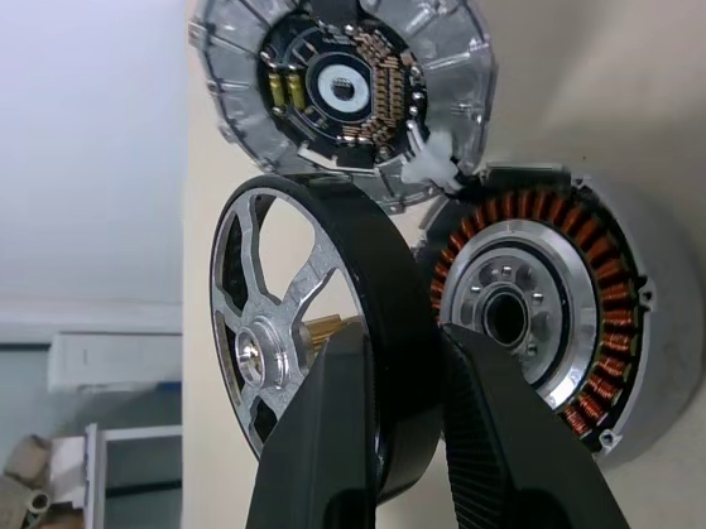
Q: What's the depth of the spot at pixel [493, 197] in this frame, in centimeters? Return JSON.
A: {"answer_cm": 16.2}
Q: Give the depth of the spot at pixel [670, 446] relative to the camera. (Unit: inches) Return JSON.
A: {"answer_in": 5.2}
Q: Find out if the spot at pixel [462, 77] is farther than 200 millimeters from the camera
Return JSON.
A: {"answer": false}
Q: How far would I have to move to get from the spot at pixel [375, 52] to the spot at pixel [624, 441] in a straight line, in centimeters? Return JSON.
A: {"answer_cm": 12.5}
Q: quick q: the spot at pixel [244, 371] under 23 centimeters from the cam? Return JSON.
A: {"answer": true}
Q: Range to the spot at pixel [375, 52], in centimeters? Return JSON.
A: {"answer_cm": 14.7}
